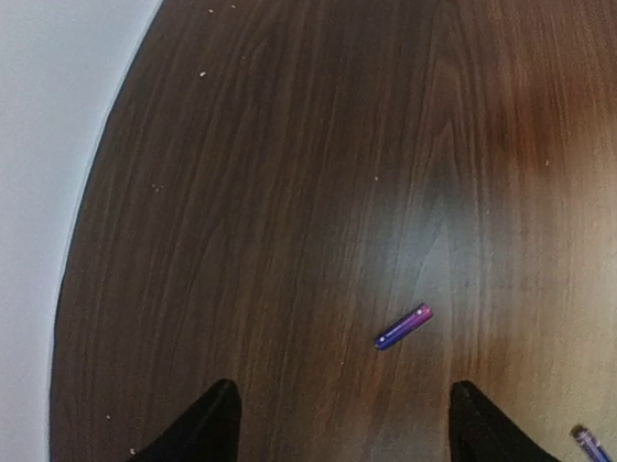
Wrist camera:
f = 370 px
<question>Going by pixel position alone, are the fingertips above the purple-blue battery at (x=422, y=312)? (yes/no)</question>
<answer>No</answer>
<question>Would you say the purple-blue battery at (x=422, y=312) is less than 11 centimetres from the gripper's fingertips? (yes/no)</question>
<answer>No</answer>
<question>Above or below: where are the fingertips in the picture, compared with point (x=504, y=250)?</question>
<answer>Below</answer>
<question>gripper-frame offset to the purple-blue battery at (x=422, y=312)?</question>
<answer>Right: 5.3 centimetres, down: 7.5 centimetres, forward: 12.6 centimetres</answer>
